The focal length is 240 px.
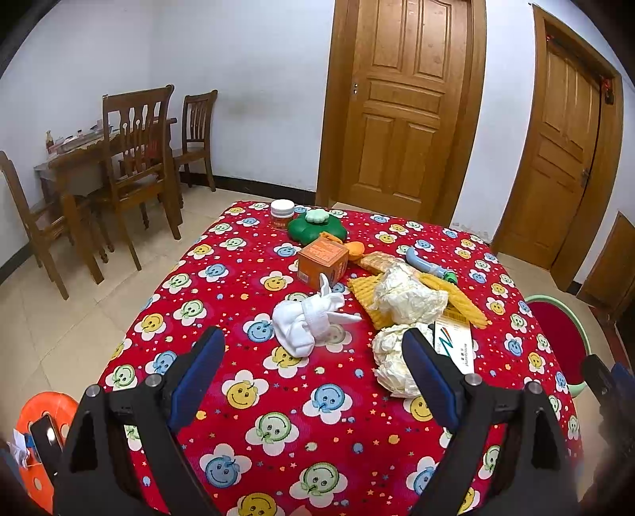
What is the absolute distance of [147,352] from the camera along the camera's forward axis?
19.8 cm

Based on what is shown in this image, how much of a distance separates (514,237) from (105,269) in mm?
2898

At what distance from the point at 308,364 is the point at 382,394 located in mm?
74

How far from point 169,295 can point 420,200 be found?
177.3 centimetres

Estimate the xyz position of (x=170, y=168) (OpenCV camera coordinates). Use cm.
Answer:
(-88.3, -57.5, 122.9)

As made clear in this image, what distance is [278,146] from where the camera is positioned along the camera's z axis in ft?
5.421

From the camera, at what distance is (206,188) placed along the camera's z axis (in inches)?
80.69

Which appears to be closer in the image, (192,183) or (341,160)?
(341,160)

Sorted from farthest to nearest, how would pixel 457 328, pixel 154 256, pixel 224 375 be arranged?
1. pixel 154 256
2. pixel 457 328
3. pixel 224 375

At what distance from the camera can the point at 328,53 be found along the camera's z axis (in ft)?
3.741

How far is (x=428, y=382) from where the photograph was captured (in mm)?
79

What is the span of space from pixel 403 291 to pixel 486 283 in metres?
0.238

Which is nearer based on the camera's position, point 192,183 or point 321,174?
point 321,174

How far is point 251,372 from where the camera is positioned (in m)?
0.201

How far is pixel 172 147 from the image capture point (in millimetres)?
1904

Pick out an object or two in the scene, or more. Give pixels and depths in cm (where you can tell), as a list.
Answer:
- orange box [322,260]: 27.8 cm
- green flower-shaped container [316,228]
- white knotted cloth [306,322]: 21.7 cm
- white-lidded jar [283,214]: 39.6 cm

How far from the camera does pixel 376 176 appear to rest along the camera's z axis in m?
1.707

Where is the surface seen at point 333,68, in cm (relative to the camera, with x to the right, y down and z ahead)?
(12.0, -123.0, 118.4)
